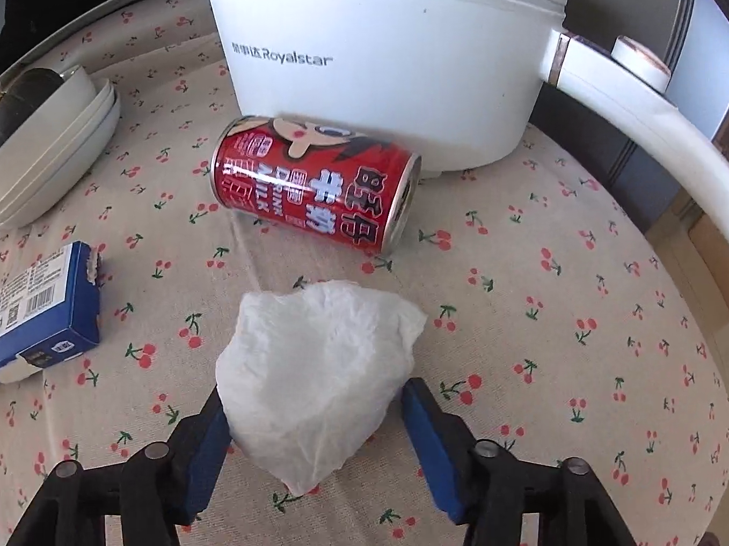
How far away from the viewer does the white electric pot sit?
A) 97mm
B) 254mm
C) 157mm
A
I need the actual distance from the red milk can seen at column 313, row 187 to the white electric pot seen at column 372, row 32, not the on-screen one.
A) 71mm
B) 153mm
A
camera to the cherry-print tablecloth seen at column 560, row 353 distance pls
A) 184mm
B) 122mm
B
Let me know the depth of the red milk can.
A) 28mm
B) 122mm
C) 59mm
B
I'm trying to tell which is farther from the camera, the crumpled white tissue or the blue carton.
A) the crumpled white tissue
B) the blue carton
B
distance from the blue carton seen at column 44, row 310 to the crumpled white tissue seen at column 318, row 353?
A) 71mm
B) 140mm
B
